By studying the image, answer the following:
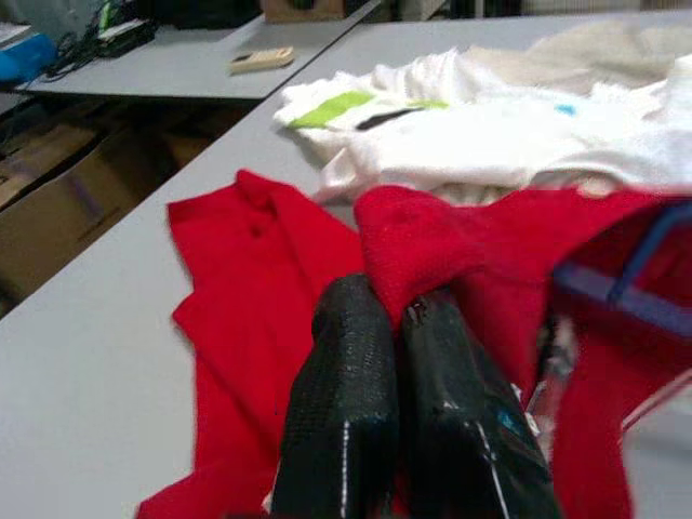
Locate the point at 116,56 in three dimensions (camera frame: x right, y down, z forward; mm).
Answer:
(-568, -492, 1061)

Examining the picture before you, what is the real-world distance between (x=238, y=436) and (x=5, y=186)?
1003 millimetres

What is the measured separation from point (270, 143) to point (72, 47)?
956 mm

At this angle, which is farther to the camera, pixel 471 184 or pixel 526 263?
pixel 471 184

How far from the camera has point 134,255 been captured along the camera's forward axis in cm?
44.6

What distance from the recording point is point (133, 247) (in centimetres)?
45.6

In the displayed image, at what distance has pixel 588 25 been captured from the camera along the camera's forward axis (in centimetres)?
52.9

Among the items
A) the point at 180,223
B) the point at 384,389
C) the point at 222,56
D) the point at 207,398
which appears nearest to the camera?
the point at 384,389

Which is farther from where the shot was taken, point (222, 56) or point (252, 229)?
point (222, 56)

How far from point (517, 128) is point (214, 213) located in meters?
0.30

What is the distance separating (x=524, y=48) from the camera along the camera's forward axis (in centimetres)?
58.9

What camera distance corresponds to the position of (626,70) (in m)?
0.46

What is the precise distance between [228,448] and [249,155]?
36.2 centimetres

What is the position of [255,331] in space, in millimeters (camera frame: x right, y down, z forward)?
(-71, 55, 333)

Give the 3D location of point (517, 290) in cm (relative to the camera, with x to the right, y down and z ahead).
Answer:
(4.1, 0.8, 10.7)

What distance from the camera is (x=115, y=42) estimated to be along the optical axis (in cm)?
105.7

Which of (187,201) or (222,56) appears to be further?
(222,56)

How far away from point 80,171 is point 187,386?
0.93 metres

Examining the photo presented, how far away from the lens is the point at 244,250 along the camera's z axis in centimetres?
40.2

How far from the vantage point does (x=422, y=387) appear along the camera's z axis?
6.1cm

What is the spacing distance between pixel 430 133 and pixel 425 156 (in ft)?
0.08

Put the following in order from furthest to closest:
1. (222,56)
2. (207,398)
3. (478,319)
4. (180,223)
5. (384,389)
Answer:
1. (222,56)
2. (180,223)
3. (207,398)
4. (478,319)
5. (384,389)

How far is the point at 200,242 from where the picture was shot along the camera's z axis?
429mm
